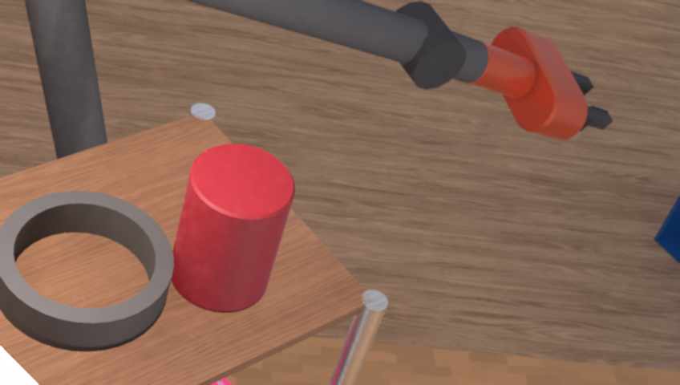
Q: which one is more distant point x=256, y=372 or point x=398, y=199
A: Point x=398, y=199.
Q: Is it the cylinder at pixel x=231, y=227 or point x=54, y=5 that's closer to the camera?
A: The cylinder at pixel x=231, y=227.
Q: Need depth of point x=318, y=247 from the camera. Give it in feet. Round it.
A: Approx. 3 feet.
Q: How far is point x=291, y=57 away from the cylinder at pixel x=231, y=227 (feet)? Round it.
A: Approx. 7 feet.
